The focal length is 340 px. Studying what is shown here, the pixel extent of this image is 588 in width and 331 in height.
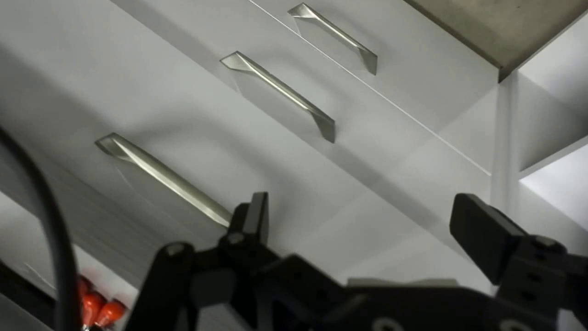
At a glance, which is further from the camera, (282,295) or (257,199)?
(257,199)

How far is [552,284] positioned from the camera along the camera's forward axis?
0.09 m

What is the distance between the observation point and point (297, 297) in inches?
3.28

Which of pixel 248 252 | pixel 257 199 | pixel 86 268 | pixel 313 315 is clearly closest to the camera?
pixel 313 315

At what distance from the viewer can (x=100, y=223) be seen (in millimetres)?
245

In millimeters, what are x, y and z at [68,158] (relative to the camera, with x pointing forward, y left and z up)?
(282, 189, 6)

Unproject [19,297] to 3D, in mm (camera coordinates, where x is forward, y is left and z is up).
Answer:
(526, 427, -206)

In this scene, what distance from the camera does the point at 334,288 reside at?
0.09m

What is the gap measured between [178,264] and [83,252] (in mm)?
174

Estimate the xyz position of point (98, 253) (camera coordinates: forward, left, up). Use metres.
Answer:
(0.233, 0.135, -0.061)

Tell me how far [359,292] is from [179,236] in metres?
0.22

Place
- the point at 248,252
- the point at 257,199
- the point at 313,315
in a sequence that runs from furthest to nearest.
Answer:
the point at 257,199 > the point at 248,252 > the point at 313,315

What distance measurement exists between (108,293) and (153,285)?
0.814 ft

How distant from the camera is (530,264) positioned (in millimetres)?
96

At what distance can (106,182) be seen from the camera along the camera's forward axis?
0.923ft

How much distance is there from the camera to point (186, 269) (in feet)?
0.32

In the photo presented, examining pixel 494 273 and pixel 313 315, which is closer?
pixel 313 315

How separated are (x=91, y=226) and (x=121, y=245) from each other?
2.5 cm

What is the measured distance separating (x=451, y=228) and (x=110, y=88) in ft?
1.05

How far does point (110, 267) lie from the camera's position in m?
0.23

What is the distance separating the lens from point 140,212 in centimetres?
27.2

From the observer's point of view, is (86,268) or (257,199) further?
(86,268)

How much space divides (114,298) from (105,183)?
0.10 metres
